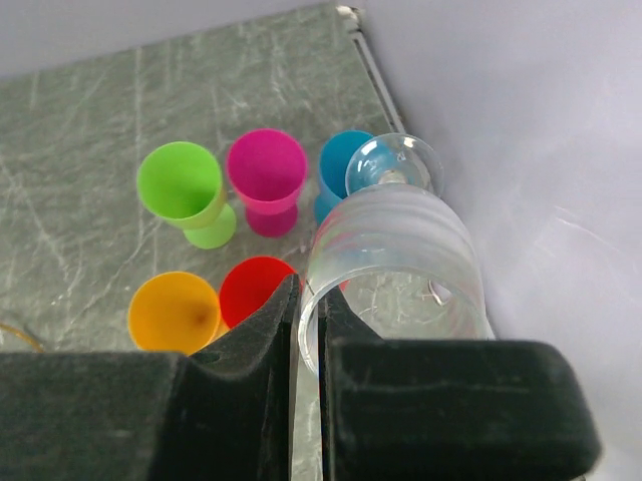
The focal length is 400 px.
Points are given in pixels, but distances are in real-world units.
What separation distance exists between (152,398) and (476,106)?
1.672 feet

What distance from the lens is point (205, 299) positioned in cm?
45.5

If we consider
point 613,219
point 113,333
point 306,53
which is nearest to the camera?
point 613,219

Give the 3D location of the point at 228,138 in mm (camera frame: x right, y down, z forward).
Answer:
(-150, -148, 587)

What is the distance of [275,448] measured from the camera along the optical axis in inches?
3.28

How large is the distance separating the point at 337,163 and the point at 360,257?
32.6 cm

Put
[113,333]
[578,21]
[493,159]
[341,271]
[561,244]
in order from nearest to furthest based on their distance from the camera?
1. [341,271]
2. [578,21]
3. [561,244]
4. [493,159]
5. [113,333]

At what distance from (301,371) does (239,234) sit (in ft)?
0.675

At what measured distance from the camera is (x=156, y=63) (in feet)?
1.974

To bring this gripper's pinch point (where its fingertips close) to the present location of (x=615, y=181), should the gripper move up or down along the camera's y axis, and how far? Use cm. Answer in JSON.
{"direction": "up", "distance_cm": 6.5}

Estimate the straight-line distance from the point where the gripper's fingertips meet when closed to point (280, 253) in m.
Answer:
0.414

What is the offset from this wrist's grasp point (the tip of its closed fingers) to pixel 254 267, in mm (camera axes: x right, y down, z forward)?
(-71, 13, 247)

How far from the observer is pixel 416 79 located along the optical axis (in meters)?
0.583

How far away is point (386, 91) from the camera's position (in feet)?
2.114

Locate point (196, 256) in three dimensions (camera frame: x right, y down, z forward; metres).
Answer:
(-0.183, 0.025, 0.544)

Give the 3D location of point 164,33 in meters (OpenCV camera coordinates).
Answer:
(-0.254, -0.315, 0.603)

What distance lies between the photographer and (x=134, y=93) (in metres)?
0.587

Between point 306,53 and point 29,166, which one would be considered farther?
point 306,53

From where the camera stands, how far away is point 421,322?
15.6cm

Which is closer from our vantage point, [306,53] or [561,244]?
[561,244]

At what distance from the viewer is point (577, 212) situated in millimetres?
386

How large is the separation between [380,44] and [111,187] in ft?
1.555

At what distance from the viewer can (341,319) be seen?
0.330 feet

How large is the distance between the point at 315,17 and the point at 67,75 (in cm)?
39.4

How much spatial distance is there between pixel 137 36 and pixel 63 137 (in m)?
0.188

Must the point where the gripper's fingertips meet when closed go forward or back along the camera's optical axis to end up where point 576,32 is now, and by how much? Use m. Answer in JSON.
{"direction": "forward", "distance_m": 0.173}

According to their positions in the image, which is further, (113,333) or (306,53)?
(306,53)
